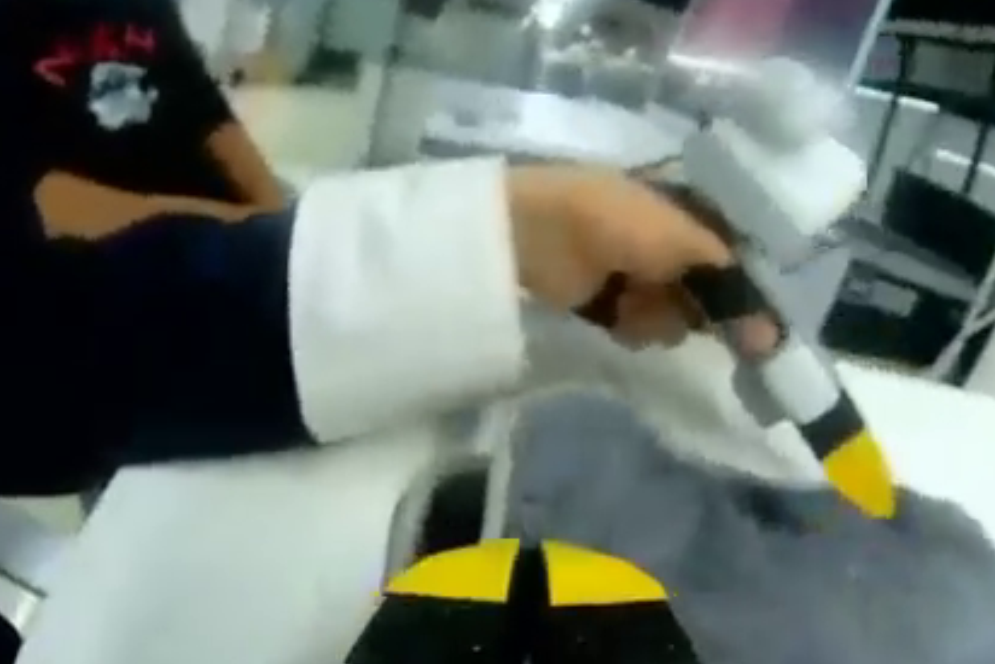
gripper aperture needed for the white sleeve cuff at (402, 276)?
(A) 14 cm (B) 8 cm
B
Along the viewing direction, how far away is the white sleeve cuff at (402, 276)?
(A) 68 cm (B) 9 cm (C) 35 cm (D) 18 cm
D
Checking: how far is the grey towel at (788, 612) from my camera right now?
(A) 2 cm (B) 4 cm (C) 7 cm (D) 14 cm
D
